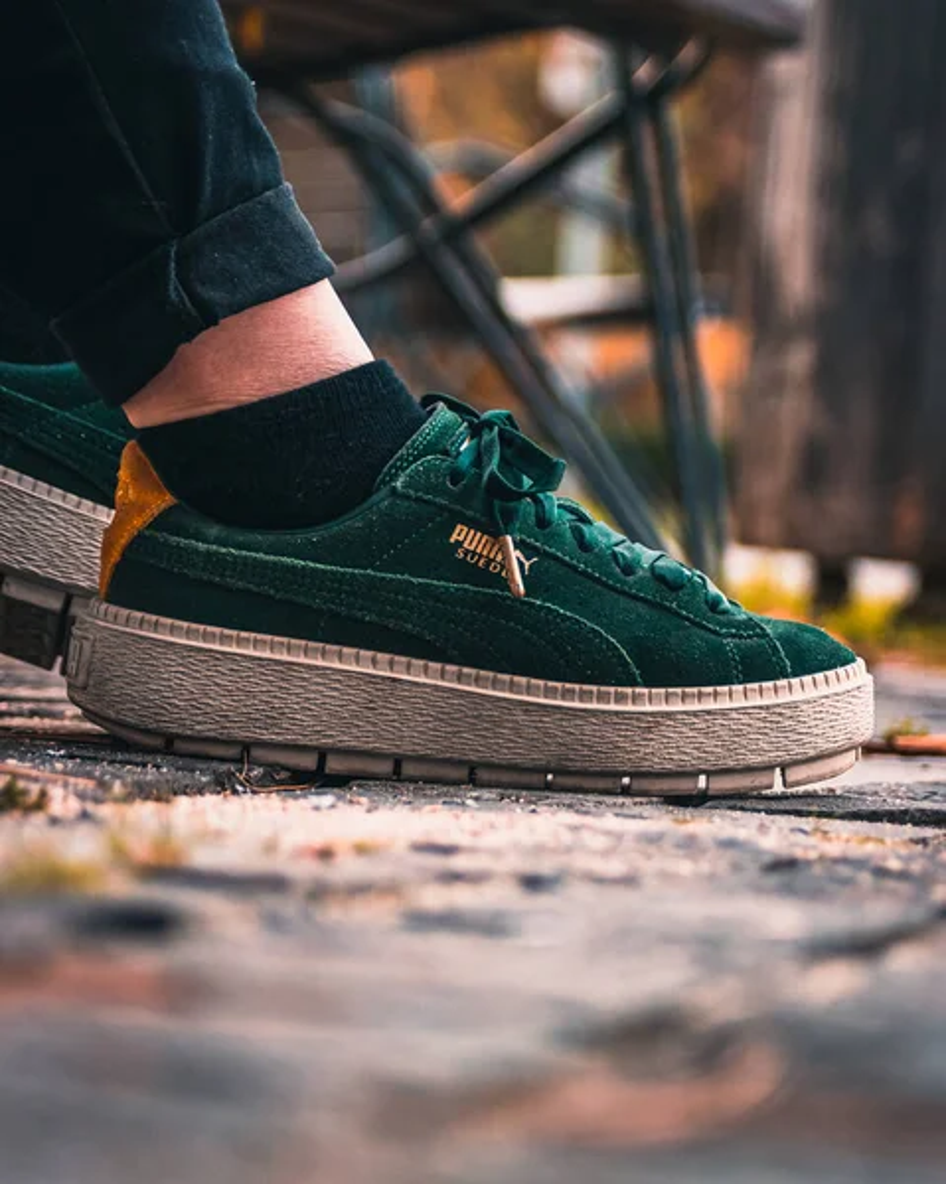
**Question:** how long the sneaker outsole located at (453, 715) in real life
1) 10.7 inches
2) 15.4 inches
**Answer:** 1) 10.7 inches

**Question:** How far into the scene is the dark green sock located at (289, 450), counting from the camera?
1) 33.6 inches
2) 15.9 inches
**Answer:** 1) 33.6 inches

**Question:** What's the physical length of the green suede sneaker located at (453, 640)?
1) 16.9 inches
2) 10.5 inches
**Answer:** 2) 10.5 inches

